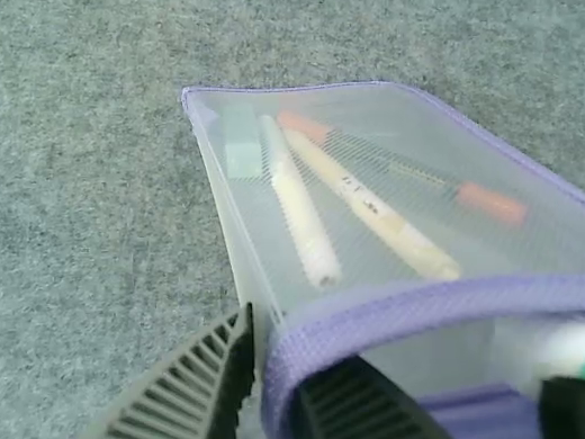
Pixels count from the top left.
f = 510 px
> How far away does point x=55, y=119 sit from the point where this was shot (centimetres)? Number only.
28.2
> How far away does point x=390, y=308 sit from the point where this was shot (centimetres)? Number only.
10.8
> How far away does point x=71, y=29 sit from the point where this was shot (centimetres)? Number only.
29.7
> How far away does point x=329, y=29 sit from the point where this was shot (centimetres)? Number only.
30.4
